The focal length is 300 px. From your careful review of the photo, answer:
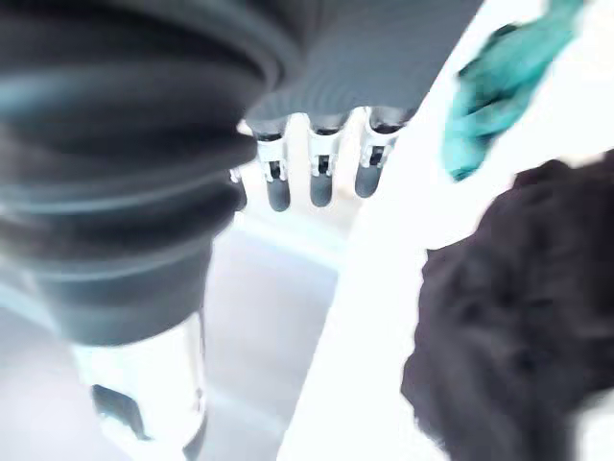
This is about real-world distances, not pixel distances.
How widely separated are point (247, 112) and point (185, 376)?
121 mm

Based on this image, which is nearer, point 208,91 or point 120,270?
point 208,91

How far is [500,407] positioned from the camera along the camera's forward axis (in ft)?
0.513

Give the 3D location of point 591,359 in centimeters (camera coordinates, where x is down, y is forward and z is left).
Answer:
(5.2, 13.5, -13.5)

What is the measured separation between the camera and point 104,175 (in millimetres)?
60

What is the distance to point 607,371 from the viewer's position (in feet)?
0.431

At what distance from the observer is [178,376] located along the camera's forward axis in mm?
136

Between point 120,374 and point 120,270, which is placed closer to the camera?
point 120,270

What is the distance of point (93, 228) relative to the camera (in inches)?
3.37

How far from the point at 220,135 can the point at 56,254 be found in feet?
0.192

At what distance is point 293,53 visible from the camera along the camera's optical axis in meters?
0.090

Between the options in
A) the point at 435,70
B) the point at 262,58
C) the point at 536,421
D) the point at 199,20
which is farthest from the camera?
the point at 536,421

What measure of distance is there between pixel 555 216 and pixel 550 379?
3.35 inches

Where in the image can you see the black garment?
(513, 337)

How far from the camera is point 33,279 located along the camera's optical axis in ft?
0.308

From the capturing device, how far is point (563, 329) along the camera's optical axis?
0.477 ft

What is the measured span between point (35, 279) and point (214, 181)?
2.62 inches

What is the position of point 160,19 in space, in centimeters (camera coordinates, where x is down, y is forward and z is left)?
(-3.7, 5.0, 2.2)
